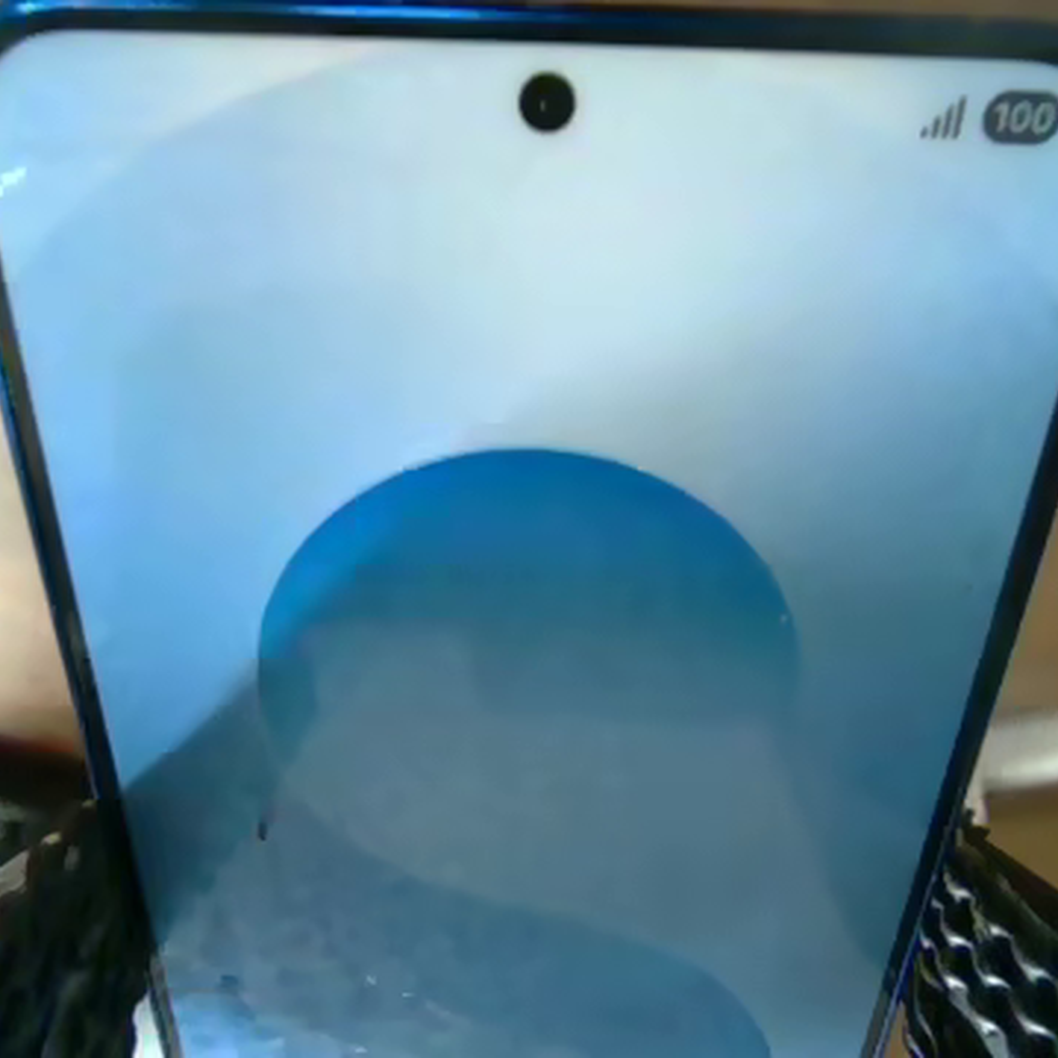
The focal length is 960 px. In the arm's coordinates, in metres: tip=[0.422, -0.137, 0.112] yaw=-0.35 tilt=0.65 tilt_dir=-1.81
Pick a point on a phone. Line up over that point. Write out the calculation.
Phone: pixel (548, 324)
Where the gripper would land: (536, 869)
Offset right in the image ≈ 0.004 m
Offset up in the image ≈ 0.048 m
Image right, in the arm's axes = (cos(yaw), sin(yaw)) = (cos(-0.35), sin(-0.35)) = (0.939, -0.343)
Image up, in the arm's axes = (-sin(yaw), cos(yaw)) = (0.343, 0.939)
Move = offset right × image right + offset up × image up = 0.004 × (0.939, -0.343) + 0.048 × (0.343, 0.939) = (0.020, 0.044) m
New position = tip + move = (0.422, -0.137) + (0.020, 0.044) = (0.442, -0.093) m
Distance to move = √(0.020² + 0.044²) = 0.048 m
Lined up to begin with (within 0.02 m)? 0.048 ≥ 0.02, so no
